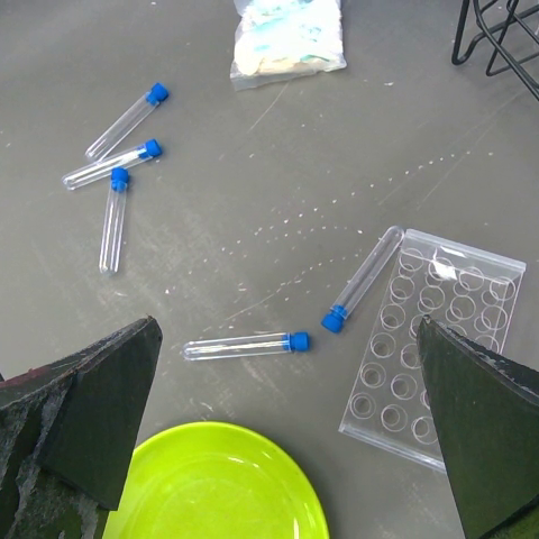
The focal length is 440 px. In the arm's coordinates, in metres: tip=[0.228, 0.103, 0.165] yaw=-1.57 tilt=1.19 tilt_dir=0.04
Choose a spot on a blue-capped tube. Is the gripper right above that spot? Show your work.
Blue-capped tube: at (248, 346)
Where the gripper would land: (313, 375)
Gap right in the image ≈ -0.045 m
Gap up in the image ≈ 0.020 m
Image right, in the arm's axes = (cos(yaw), sin(yaw)) = (cos(-1.57), sin(-1.57)) = (0.001, -1.000)
Image up, in the arm's axes = (-sin(yaw), cos(yaw)) = (1.000, 0.001)
Move = gap right × image right + gap up × image up = -0.045 × (0.001, -1.000) + 0.020 × (1.000, 0.001) = (0.020, 0.045) m
Target = tip + move = (0.228, 0.103) + (0.020, 0.045) = (0.248, 0.148) m
Distance to move = √(0.020² + 0.045²) = 0.049 m
Lined up (within 0.02 m)? 0.049 ≥ 0.02, so no
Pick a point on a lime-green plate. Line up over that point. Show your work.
Lime-green plate: at (226, 489)
Where the gripper would land: (313, 375)
Gap right in the image ≈ -0.056 m
Gap up in the image ≈ -0.071 m
Image right, in the arm's axes = (cos(yaw), sin(yaw)) = (cos(-1.57), sin(-1.57)) = (0.001, -1.000)
Image up, in the arm's axes = (-sin(yaw), cos(yaw)) = (1.000, 0.001)
Move = gap right × image right + gap up × image up = -0.056 × (0.001, -1.000) + (-0.071) × (1.000, 0.001) = (-0.071, 0.056) m
Target = tip + move = (0.228, 0.103) + (-0.071, 0.056) = (0.157, 0.159) m
Distance to move = √((-0.071)² + 0.056²) = 0.090 m
Lined up before the move (within 0.02 m)? 0.090 ≥ 0.02, so no
